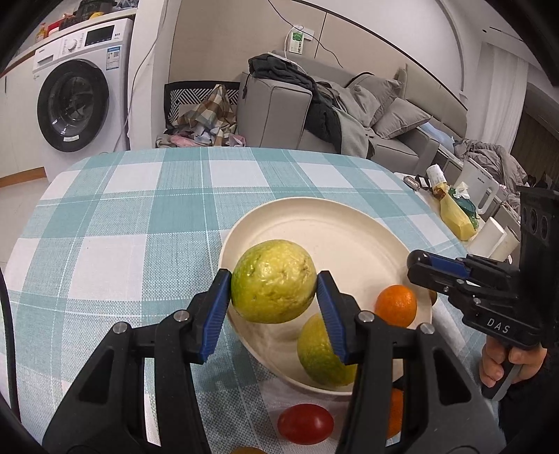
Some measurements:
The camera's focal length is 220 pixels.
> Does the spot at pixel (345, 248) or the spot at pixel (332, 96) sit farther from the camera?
spot at pixel (332, 96)
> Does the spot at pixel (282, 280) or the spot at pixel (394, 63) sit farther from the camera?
spot at pixel (394, 63)
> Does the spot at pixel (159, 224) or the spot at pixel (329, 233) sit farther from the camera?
spot at pixel (329, 233)
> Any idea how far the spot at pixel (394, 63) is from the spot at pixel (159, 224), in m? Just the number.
2.213
